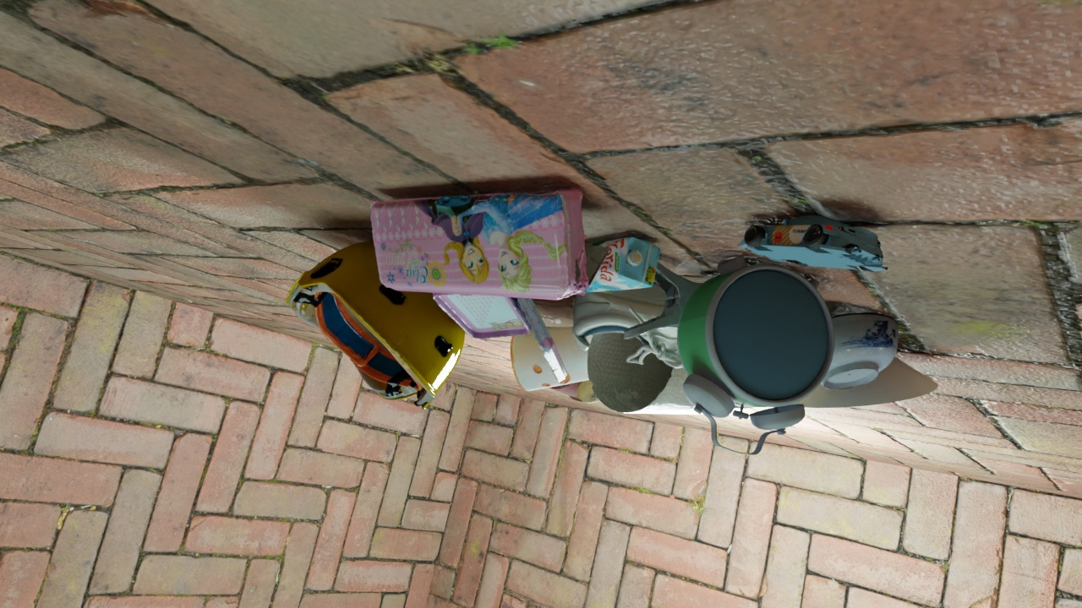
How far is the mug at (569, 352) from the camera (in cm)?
102.6
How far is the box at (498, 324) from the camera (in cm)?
81.3
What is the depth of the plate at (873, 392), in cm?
88.7
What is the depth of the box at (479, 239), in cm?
66.9
